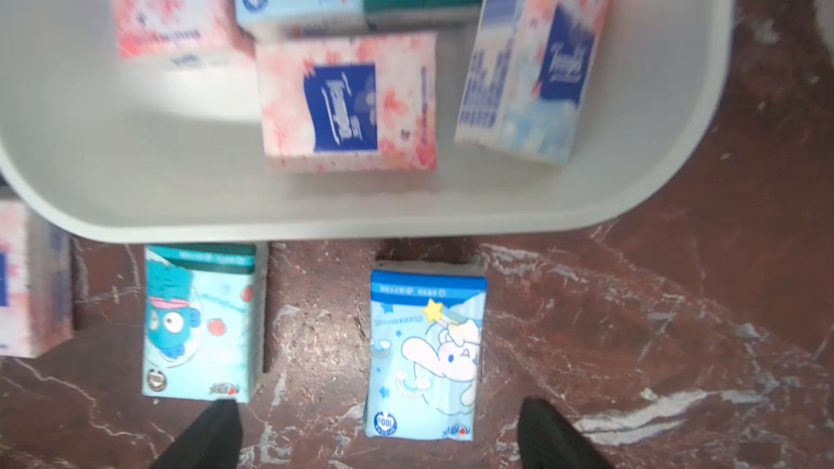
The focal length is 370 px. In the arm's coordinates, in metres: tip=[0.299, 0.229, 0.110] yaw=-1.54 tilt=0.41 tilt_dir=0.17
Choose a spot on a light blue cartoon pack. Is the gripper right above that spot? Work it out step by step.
Light blue cartoon pack: pixel (428, 300)
Going straight down, the gripper lands at: (389, 318)
Offset right in the picture ≈ 0.017 m
Offset up in the picture ≈ 0.008 m
Picture right, in the arm's axes = (cos(yaw), sin(yaw)) = (cos(-1.54), sin(-1.54)) = (0.031, -1.000)
Picture up, in the arm's axes = (-sin(yaw), cos(yaw)) = (1.000, 0.031)
Move = offset right × picture right + offset up × picture up = 0.017 × (0.031, -1.000) + 0.008 × (1.000, 0.031) = (0.009, -0.017) m
Target = tip + move = (0.299, 0.229) + (0.009, -0.017) = (0.308, 0.212) m
Length of the move = √(0.009² + (-0.017)²) = 0.019 m
Lined up (within 0.02 m)? 0.019 < 0.02, so yes
